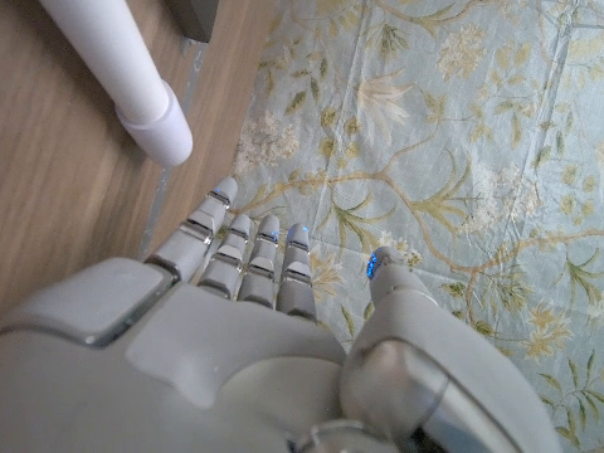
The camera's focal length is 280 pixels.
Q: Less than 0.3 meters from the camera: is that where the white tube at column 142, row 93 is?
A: yep
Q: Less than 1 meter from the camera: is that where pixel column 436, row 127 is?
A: yep
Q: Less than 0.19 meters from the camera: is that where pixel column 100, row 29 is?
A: yep
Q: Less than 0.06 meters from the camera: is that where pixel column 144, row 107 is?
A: nope
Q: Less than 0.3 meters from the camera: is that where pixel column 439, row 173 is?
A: nope
